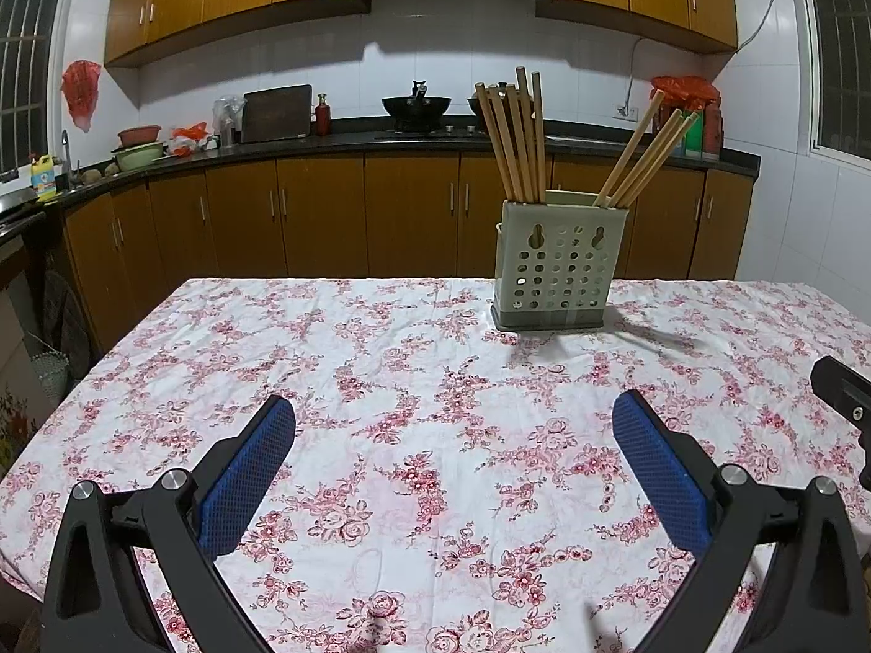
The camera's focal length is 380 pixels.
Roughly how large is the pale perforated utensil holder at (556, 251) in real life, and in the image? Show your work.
Real size ≈ 15.7 cm
Opposite edges: (555, 329), (564, 191)
Size in the image = √((564 − 555)² + (329 − 191)²) = 138 px
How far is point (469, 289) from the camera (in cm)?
51.8
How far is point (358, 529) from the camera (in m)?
0.197
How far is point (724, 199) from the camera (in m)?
1.553
